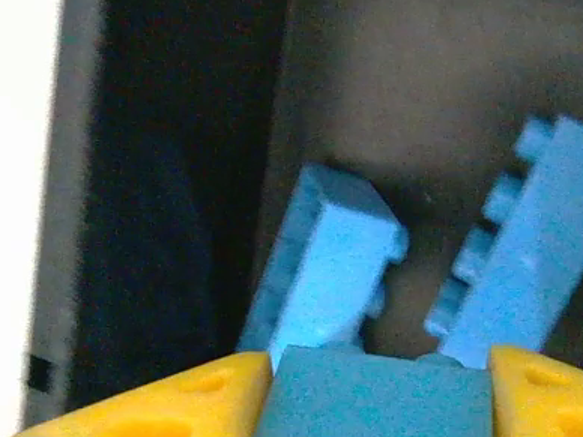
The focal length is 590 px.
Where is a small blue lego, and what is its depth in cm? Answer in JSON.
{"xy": [338, 238], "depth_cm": 13.7}
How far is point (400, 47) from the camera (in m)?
0.161
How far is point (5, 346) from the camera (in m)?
0.212
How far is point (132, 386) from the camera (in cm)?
13.2
